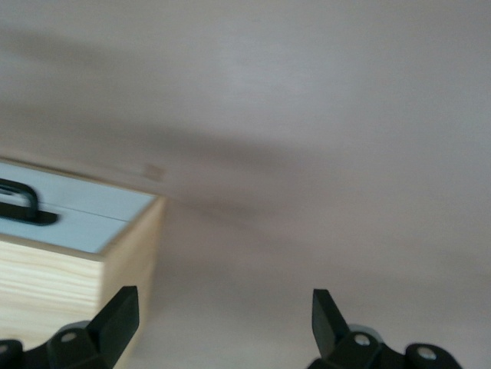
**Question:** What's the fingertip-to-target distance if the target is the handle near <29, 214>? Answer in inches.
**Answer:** 9.9in.

